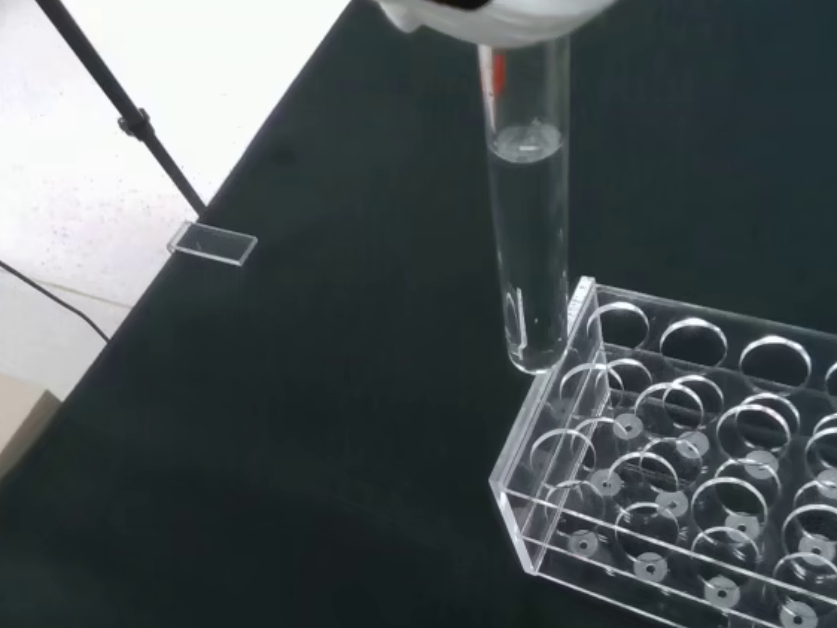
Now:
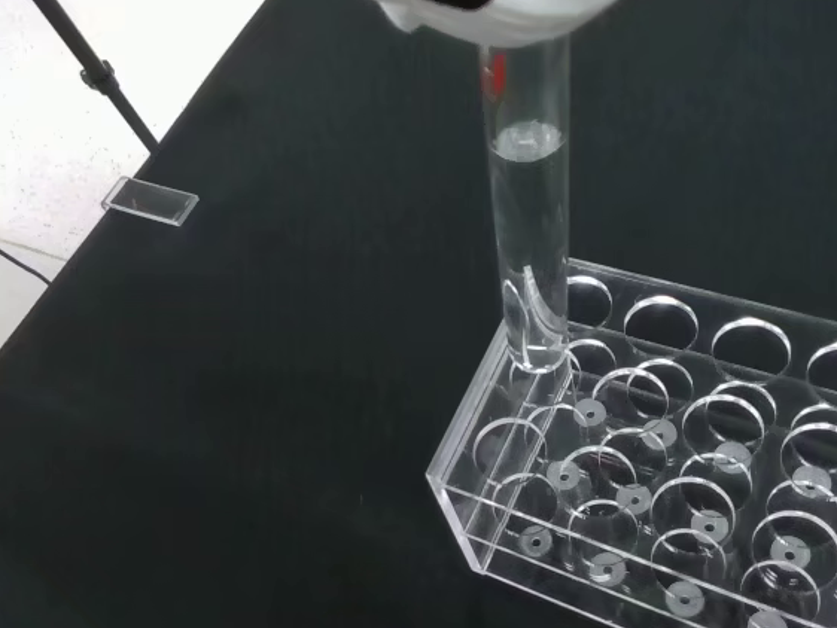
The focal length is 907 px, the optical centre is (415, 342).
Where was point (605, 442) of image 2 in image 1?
[647, 449]
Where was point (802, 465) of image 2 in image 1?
[824, 468]
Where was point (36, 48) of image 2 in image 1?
[66, 95]
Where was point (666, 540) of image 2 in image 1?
[705, 535]
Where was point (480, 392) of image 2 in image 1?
[533, 408]
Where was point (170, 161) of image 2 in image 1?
[230, 207]
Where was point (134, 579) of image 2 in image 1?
[217, 586]
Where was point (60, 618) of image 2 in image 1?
[151, 623]
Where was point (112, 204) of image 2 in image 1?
[177, 247]
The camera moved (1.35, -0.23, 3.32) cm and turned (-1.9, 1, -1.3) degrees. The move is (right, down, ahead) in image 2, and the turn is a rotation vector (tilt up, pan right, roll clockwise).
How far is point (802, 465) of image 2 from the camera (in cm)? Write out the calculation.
Same point in image 1: (824, 468)
Lens distortion: small
Corrected for the turn = (824, 468) rotated by (1.9, -1, 1.3) degrees = (801, 446)
Shift in y = 446 - 465 = -19 px
Pixels from centre = 446 - 342 = 104 px
Depth = (focal length × move down - pixels from centre × move ahead) / shift = (907 × (-0.23) - 104 × 3.32) / (-19) = (-208.61 - 345.28) / (-19) = -553.89 / (-19) = 29.2 cm
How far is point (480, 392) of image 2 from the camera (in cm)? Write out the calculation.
Same point in image 1: (533, 408)
Lens distortion: small
Corrected for the turn = (533, 408) rotated by (1.9, -1, 1.3) degrees = (516, 380)
Shift in x = 516 - 480 = 36 px
Pixels from centre = 516 - 415 = 101 px
Depth = (focal length × move right - pixels from centre × move ahead) / shift = (907 × 1.35 - 101 × 3.32) / 36 = (1224.45 - 335.32) / 36 = 889.13 / 36 = 24.7 cm
